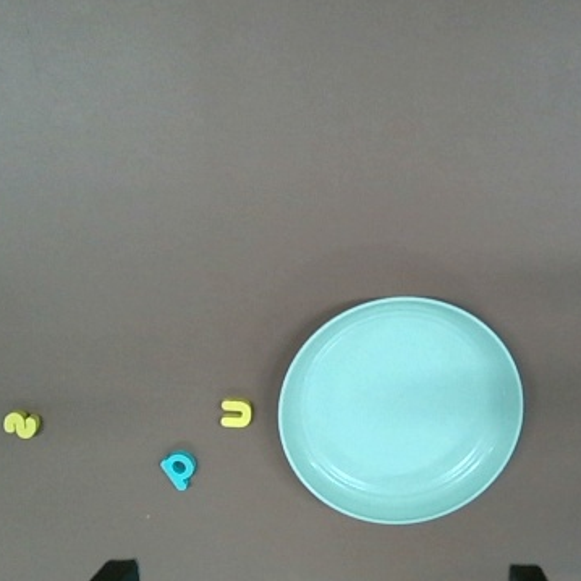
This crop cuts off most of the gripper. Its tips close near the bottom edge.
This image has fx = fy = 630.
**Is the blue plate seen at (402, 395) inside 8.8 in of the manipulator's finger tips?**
No.

